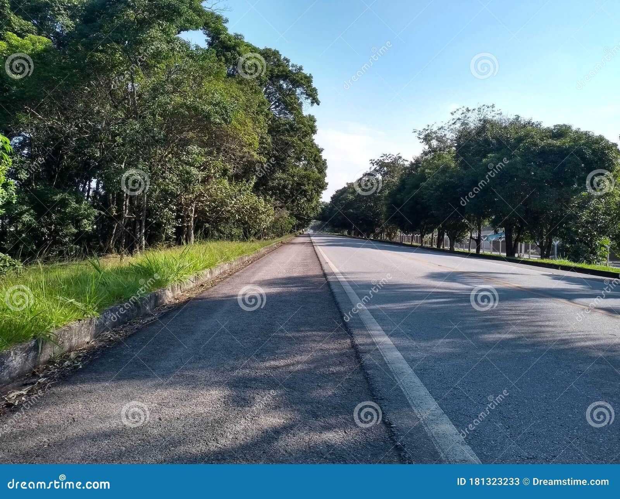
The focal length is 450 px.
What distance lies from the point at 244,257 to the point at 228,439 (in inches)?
647

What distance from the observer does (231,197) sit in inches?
844

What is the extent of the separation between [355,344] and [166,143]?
13.7 m

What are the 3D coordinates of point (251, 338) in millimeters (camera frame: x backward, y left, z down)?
(-5598, 731, 1107)

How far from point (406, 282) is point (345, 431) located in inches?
328

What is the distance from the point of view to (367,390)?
150 inches

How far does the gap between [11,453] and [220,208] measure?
1888 cm

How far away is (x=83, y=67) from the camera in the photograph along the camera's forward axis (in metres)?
14.2

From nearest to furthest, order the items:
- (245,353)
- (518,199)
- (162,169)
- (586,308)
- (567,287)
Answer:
(245,353)
(586,308)
(567,287)
(162,169)
(518,199)

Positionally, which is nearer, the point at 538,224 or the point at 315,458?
the point at 315,458

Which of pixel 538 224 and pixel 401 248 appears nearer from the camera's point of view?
pixel 538 224

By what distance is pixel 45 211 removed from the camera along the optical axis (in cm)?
1689

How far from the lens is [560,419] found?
3277mm

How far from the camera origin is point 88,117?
1587cm

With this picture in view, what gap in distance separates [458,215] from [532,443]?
125 feet

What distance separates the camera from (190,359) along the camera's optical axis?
186 inches

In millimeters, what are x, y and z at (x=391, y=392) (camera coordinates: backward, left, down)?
(-3762, -682, 1197)

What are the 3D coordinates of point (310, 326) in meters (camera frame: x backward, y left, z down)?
(-6.27, -0.01, 1.08)

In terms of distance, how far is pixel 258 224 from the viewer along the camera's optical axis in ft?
87.0

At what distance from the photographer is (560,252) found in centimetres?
3055

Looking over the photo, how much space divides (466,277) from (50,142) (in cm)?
1713

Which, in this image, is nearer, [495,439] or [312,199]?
[495,439]

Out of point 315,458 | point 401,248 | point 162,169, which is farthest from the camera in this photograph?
point 401,248
